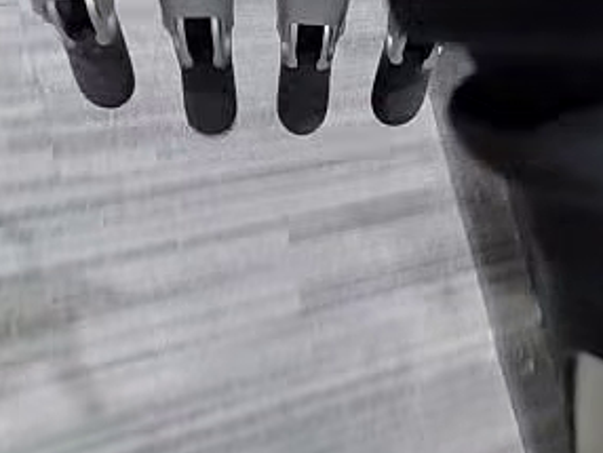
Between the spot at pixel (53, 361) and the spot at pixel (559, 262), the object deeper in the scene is the spot at pixel (53, 361).
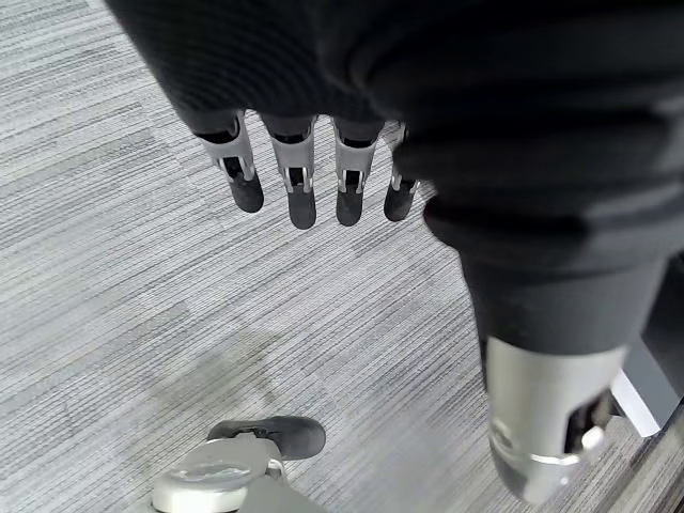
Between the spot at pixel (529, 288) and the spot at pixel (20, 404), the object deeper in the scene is the spot at pixel (20, 404).
